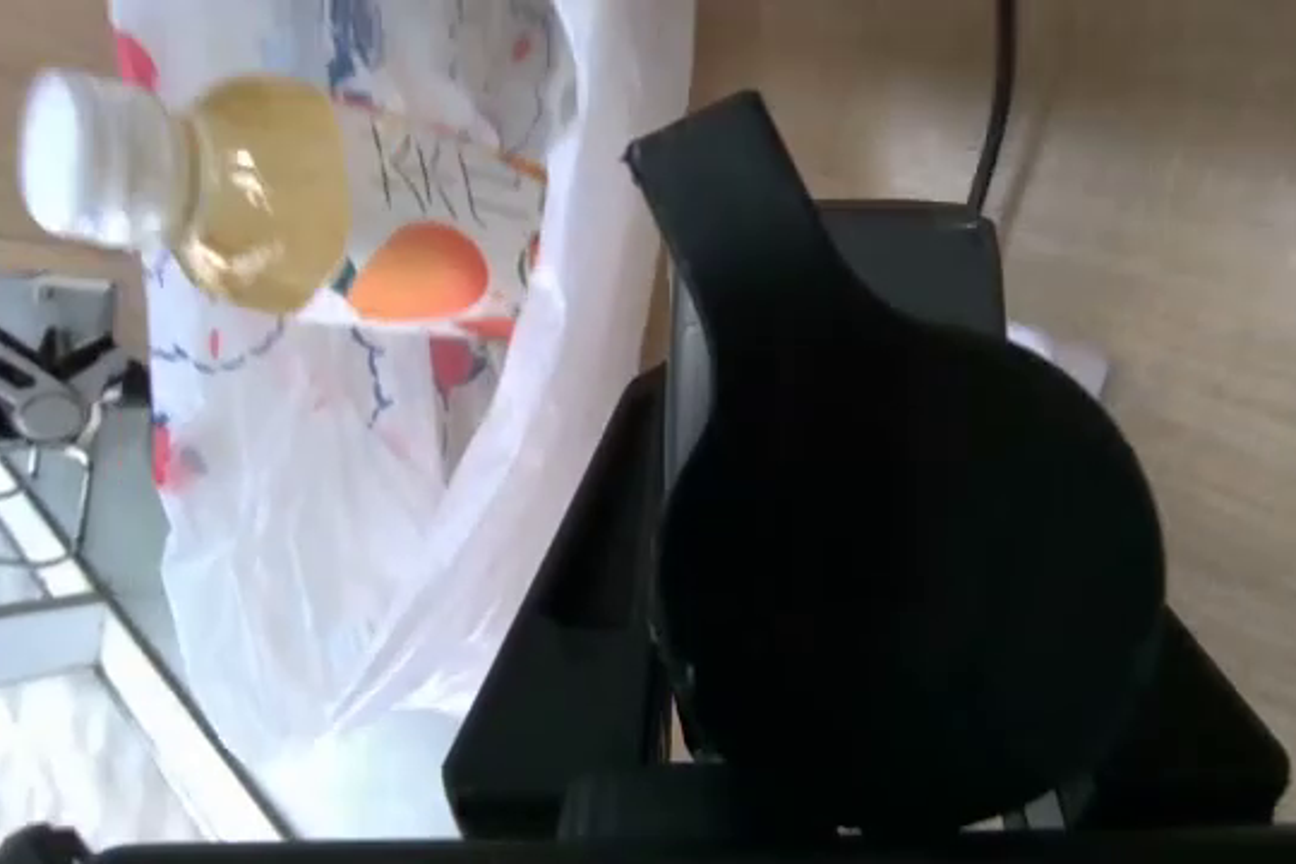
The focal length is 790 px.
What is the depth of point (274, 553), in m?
0.300
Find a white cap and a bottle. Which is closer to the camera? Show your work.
White cap: at (104, 147), depth ≈ 18.6 cm
Bottle: at (334, 212), depth ≈ 21.8 cm
Compare the depths: 18.6 < 21.8
Answer: white cap
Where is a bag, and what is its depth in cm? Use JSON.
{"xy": [370, 454], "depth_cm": 33.3}
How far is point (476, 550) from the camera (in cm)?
24.4
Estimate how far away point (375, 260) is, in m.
0.230
